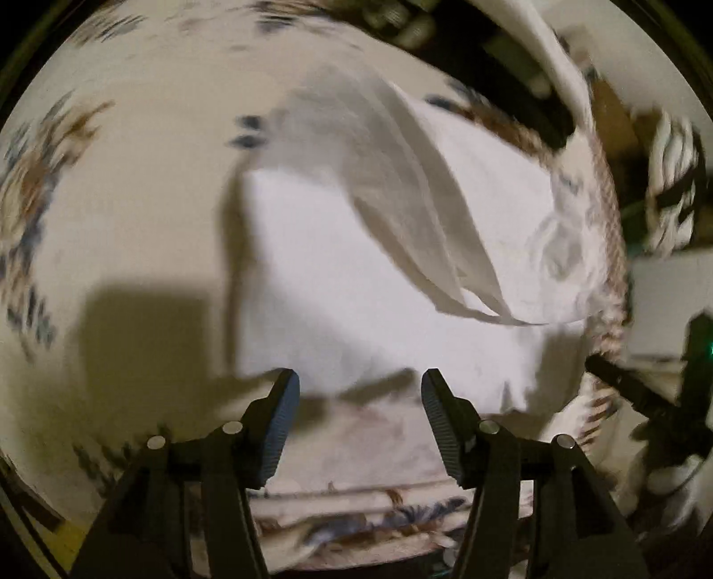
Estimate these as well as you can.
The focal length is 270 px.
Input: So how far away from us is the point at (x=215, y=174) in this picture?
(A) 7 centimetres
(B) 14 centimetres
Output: B
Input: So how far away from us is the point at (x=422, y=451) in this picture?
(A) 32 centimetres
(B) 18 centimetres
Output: B
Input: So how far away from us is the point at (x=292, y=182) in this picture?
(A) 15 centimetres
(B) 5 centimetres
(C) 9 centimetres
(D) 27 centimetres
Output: A
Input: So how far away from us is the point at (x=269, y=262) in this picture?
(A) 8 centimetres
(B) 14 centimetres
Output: B
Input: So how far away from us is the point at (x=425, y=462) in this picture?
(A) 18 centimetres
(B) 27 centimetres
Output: A
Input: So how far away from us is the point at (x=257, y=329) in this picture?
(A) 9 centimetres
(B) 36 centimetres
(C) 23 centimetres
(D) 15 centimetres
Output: D
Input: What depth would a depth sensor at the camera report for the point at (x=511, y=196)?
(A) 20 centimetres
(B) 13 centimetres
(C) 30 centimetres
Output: A
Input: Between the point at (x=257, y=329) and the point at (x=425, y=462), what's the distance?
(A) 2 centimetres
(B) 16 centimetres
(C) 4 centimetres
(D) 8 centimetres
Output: B
